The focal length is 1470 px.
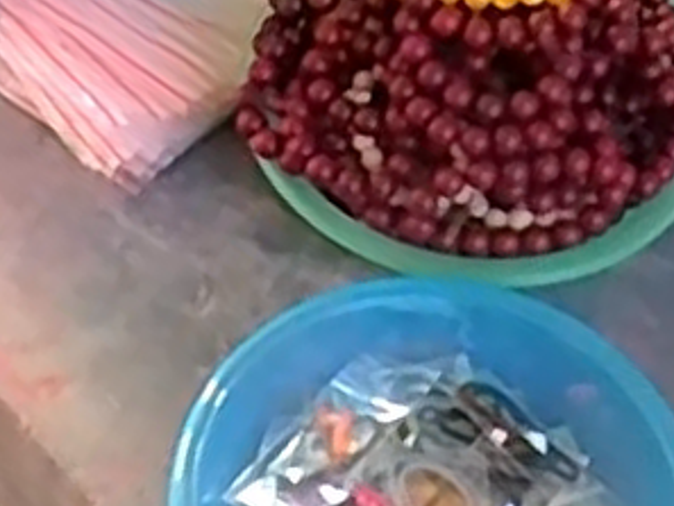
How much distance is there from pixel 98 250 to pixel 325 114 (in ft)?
0.488

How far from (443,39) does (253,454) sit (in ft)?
0.700

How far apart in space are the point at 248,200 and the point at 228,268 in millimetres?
46

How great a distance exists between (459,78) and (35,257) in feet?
0.815

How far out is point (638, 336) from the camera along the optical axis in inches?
30.63

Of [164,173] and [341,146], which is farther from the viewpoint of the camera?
[164,173]

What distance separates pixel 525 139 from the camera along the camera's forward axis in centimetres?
69.0

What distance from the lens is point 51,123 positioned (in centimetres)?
80.3

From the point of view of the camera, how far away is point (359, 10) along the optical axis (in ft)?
2.453

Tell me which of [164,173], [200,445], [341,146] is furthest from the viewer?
[164,173]

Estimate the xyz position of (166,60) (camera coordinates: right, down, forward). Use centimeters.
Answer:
(-9.0, -10.2, 78.2)

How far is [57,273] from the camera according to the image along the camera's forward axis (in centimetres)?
77.6

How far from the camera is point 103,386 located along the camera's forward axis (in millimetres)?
727

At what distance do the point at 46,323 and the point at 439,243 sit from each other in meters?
0.209

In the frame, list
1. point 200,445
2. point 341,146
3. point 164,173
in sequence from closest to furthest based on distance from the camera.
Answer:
point 200,445
point 341,146
point 164,173

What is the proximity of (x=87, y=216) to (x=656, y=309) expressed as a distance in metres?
0.308

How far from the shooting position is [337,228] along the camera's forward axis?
2.400 ft

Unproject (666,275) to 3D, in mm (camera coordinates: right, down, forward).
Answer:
(177, 13, 803)

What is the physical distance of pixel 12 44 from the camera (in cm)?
82.0

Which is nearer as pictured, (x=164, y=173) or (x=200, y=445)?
(x=200, y=445)

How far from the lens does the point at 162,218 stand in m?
0.795

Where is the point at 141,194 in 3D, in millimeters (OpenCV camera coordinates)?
(-107, -32, 803)
